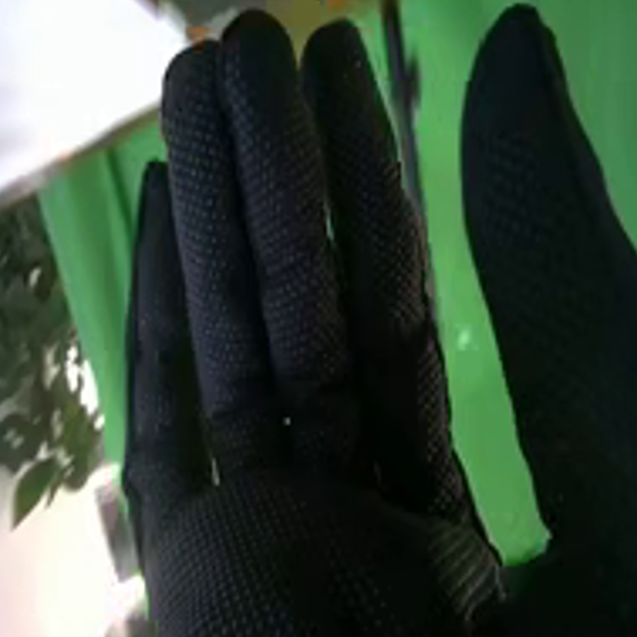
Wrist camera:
(1) am i right that point (102, 345) is further from camera than point (109, 507)
Solution: Nope
(2) How far does the camera sit from point (116, 449)? No need to be exact. Answer in a sentence.
Solution: The distance from the camera to point (116, 449) is 1.4m.
(3) Does the gap between the lens and point (38, 584) exceed 2m?
Solution: Yep
(4) Taking depth into account, what's the distance between point (25, 240) and point (116, 449)? No need to be exact. Answer in a sentence.
Solution: The Euclidean distance from point (25, 240) to point (116, 449) measures 1.9m.
(5) Of point (625, 1) and point (35, 389), is the latter farther from the camera?
Solution: Yep
